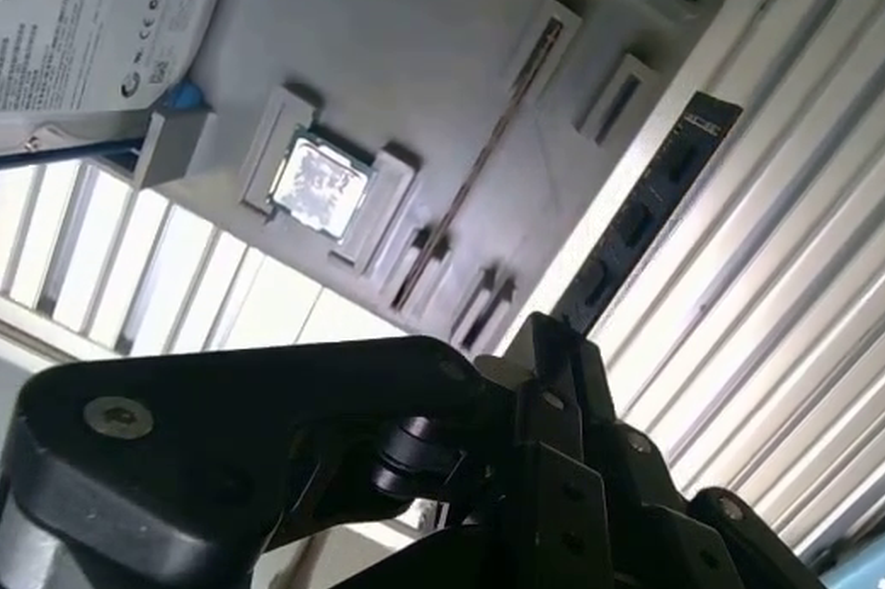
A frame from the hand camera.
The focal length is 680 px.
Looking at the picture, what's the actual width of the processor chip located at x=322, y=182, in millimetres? Roughly 35 mm.
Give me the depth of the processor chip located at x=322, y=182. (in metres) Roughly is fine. Roughly 0.28 m.
